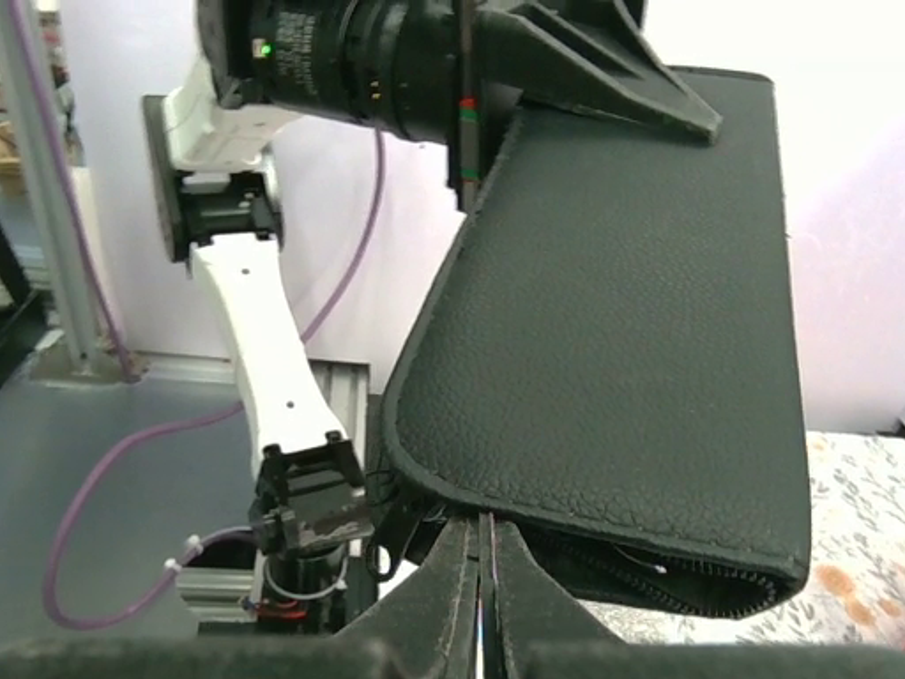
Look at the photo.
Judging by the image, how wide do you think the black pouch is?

roughly 8.8 centimeters

